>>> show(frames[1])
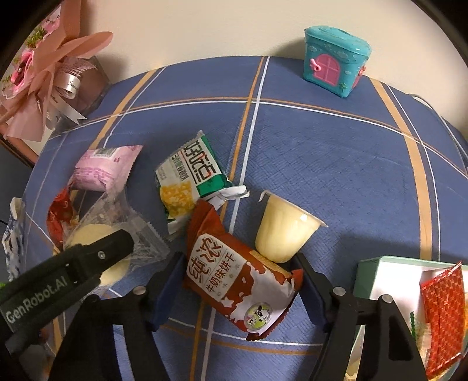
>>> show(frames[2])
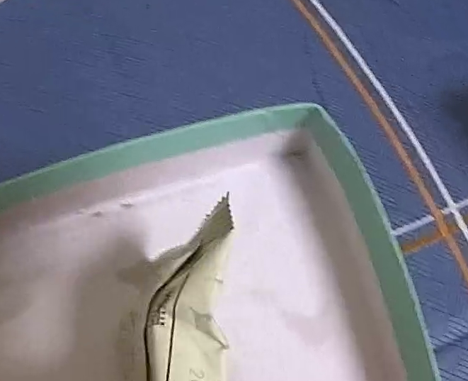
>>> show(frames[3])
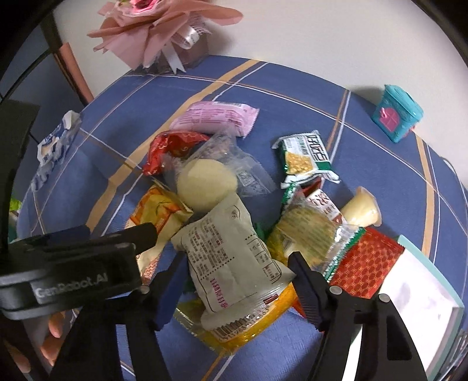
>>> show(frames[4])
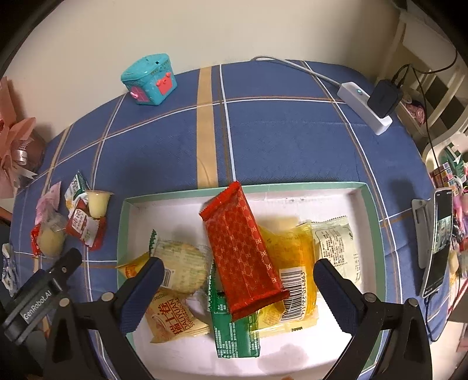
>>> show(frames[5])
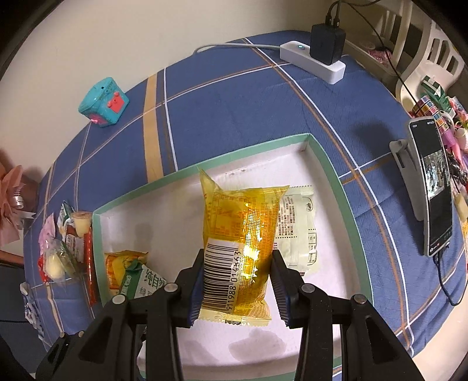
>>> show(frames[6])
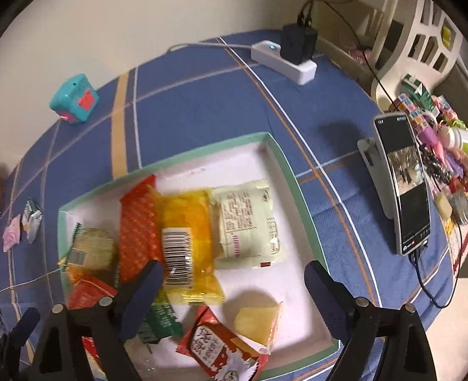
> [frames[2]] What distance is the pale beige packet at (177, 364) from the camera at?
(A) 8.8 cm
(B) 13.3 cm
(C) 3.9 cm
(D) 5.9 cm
A
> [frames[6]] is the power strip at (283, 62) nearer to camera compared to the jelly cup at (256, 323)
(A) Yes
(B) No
B
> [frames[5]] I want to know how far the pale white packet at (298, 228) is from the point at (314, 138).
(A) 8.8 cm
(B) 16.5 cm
A
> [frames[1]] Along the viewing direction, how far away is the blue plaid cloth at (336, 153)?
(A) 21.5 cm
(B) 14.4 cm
B
